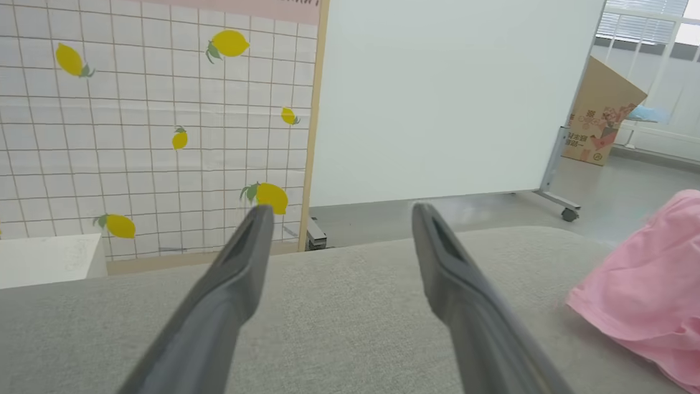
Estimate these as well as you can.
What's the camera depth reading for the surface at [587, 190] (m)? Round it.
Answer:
1.92 m.
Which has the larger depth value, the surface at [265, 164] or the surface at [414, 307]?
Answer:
The surface at [265, 164].
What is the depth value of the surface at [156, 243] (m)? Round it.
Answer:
0.78 m.
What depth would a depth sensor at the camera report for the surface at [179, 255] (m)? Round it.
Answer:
0.81 m.
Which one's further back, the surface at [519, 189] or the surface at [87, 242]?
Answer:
The surface at [519, 189].
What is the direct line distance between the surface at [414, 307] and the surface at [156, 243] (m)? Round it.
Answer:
0.68 m.
